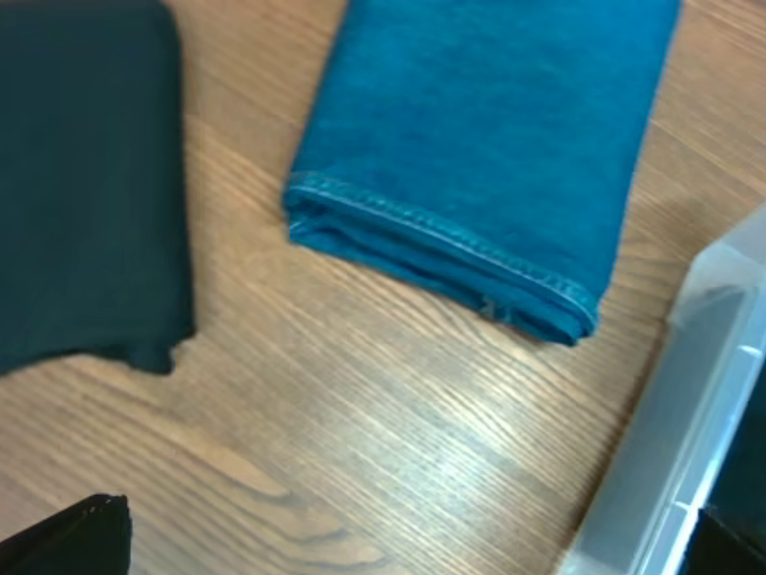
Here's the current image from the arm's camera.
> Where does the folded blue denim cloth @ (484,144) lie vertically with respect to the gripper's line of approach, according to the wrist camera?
1.4 cm up
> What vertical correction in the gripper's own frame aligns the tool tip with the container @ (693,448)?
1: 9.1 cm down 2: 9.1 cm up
1
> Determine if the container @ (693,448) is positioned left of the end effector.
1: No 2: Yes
1
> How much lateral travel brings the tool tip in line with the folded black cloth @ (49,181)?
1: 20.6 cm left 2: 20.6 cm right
1
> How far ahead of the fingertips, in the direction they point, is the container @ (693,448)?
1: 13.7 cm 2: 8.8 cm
1
